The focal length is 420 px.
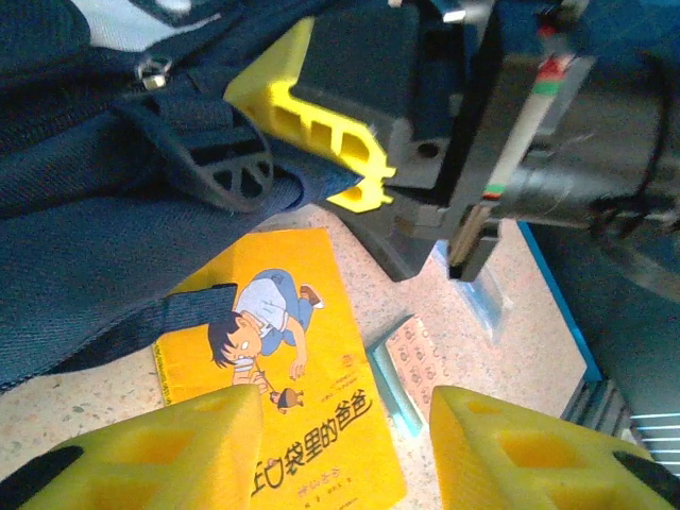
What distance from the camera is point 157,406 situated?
0.757 ft

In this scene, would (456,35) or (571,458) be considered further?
(456,35)

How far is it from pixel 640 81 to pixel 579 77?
3.8 centimetres

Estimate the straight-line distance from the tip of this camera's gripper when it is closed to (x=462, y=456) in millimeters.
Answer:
30

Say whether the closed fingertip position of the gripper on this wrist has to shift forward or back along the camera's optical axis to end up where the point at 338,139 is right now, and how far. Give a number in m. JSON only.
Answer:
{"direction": "forward", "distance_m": 0.031}

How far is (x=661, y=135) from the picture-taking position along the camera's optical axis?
114mm

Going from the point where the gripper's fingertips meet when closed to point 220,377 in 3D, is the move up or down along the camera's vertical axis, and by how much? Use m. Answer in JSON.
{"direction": "down", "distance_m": 0.040}

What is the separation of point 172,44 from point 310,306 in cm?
19.4

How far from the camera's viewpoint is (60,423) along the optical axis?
20.1 centimetres

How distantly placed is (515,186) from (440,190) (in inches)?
0.87

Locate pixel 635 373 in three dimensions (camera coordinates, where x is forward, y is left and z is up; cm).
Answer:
(59.9, -43.4, -17.4)

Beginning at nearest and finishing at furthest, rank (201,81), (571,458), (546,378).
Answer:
(571,458) → (201,81) → (546,378)

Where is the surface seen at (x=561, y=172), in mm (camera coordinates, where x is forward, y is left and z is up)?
(120, -65, 24)

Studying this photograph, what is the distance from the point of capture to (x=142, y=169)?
0.102 m

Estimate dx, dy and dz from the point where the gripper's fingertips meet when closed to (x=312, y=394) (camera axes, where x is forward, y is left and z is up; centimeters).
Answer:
(18.7, 2.0, -6.1)

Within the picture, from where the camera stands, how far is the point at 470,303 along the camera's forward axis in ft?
1.515

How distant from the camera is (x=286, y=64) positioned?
121mm

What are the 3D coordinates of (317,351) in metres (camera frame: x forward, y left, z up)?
(0.294, 0.016, -0.069)

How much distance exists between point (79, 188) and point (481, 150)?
9.9 cm

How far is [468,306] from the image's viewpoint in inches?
17.97

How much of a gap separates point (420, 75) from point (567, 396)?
54.2 centimetres

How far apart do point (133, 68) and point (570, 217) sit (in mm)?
151

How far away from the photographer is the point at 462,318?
0.442 metres

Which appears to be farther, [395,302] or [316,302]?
[395,302]

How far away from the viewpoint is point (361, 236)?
0.377 m

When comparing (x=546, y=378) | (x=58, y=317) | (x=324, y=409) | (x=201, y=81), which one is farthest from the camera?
(x=546, y=378)

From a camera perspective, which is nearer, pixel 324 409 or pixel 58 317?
pixel 58 317
